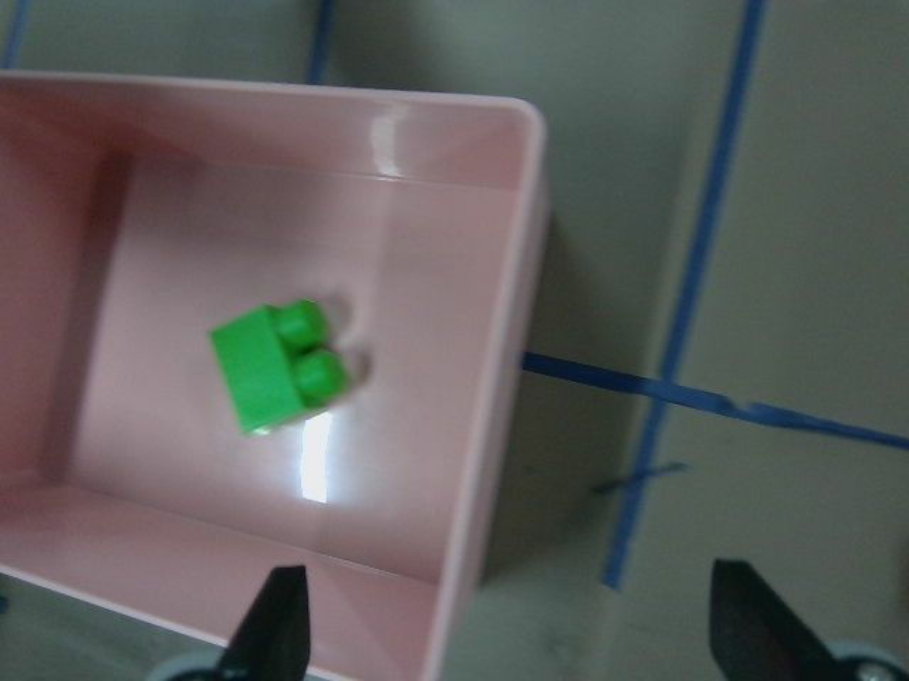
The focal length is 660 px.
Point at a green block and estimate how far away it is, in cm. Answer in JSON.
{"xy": [279, 379], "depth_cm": 35.0}
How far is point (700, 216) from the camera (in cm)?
33.3
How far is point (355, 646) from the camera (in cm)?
28.2
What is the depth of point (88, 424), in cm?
42.2
